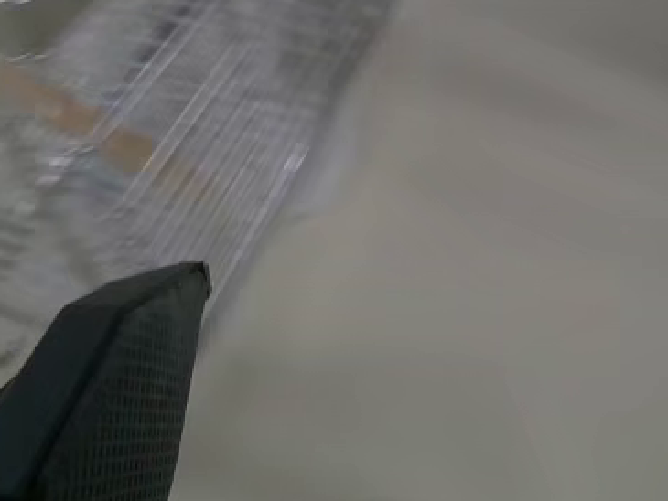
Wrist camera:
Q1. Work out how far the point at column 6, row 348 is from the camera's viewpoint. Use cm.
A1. It's 22.3 centimetres away.

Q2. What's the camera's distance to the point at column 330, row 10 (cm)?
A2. It's about 30.1 centimetres away.

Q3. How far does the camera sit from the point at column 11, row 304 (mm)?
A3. Somewhere near 219 millimetres.

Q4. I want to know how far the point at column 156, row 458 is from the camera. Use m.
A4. That's 0.081 metres.

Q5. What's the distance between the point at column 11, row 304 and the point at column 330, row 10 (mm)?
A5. About 170 millimetres, straight-line.

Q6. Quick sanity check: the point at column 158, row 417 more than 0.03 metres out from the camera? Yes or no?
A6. yes

